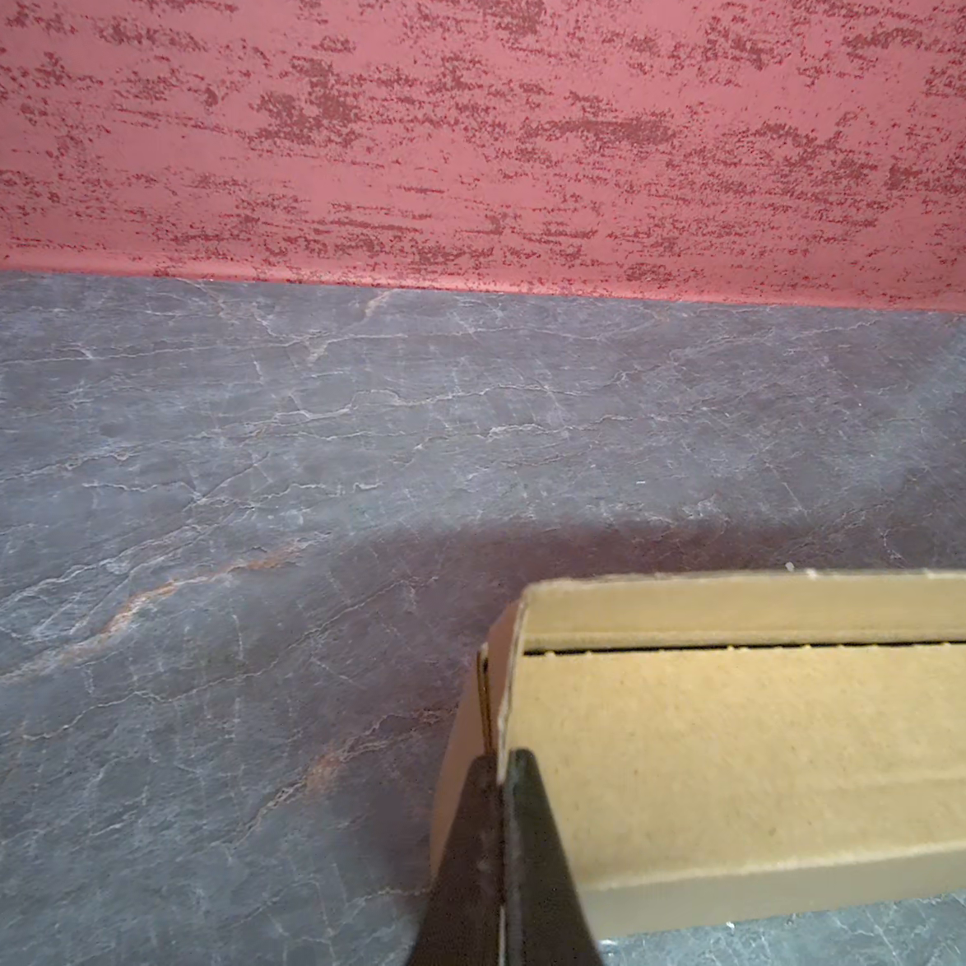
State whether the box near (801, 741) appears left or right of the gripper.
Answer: right
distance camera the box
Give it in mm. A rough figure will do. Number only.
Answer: 137
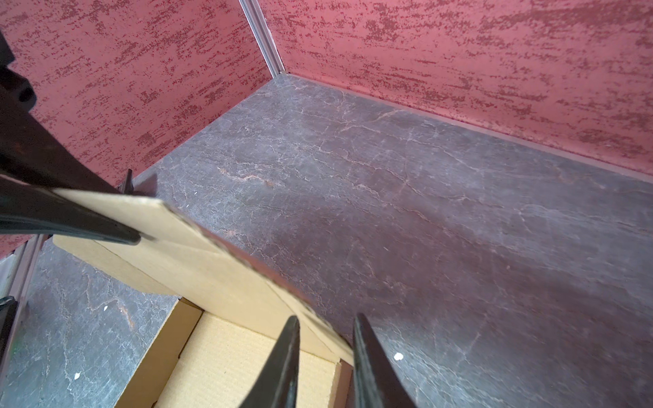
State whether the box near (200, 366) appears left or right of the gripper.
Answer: left
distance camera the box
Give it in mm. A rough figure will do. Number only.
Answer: 238
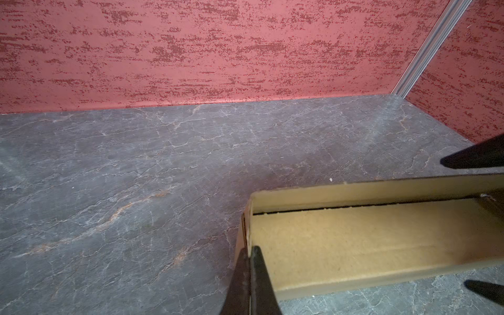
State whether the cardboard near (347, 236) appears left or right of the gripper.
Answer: right
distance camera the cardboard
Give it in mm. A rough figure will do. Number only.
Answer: 110
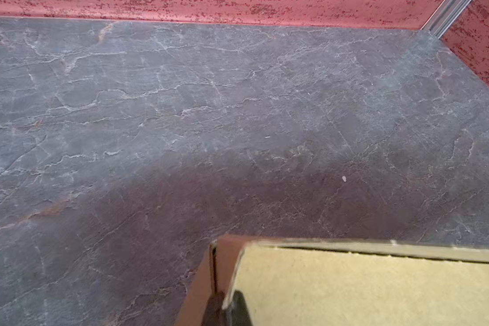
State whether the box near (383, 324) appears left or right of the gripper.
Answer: right
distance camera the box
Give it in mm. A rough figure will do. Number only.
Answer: 111
